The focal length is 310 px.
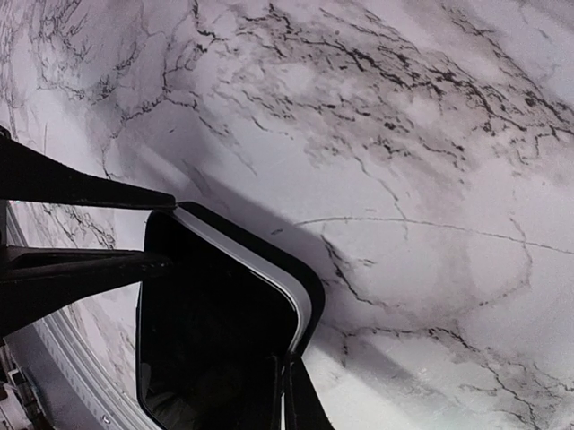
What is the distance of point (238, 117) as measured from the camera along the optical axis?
10.8 centimetres

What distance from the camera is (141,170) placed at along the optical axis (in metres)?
0.135

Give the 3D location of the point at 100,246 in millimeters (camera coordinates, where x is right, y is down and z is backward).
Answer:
(-107, 20, -163)

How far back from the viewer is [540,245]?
2.71 inches

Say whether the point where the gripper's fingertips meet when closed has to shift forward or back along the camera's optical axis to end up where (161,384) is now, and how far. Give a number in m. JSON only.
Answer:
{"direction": "forward", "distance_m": 0.041}

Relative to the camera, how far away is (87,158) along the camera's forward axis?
15.8 centimetres

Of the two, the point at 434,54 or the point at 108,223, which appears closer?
the point at 434,54

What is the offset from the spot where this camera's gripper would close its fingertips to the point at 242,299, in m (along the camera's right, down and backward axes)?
(-0.013, -0.024, -0.002)

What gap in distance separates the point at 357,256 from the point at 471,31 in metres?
0.080

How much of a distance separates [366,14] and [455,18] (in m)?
0.028

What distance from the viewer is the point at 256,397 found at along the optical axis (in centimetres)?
6.8

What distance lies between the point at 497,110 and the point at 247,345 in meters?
0.108

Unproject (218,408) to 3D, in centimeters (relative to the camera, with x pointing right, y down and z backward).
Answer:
(-2.7, 8.5, -11.5)

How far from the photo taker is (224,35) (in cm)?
10.5

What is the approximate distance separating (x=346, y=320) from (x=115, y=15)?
0.632ft

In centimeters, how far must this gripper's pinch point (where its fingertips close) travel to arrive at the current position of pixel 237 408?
3.7

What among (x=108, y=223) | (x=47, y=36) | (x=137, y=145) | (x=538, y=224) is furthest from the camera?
(x=47, y=36)

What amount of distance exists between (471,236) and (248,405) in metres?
0.076

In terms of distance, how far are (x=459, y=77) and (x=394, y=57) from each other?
2.1 cm

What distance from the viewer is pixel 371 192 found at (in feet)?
0.298

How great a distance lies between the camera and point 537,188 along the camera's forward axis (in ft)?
0.221

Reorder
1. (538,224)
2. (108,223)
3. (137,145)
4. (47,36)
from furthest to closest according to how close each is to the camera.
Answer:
1. (47,36)
2. (108,223)
3. (137,145)
4. (538,224)

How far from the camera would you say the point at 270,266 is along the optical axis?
0.304ft

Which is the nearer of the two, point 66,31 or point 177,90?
point 177,90

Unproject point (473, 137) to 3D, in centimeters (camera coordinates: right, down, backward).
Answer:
(5.5, -2.2, -7.5)

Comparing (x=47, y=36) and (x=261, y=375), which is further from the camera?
(x=47, y=36)

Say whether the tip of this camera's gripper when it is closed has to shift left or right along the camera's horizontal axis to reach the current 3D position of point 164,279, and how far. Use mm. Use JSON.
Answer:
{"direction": "left", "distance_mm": 46}
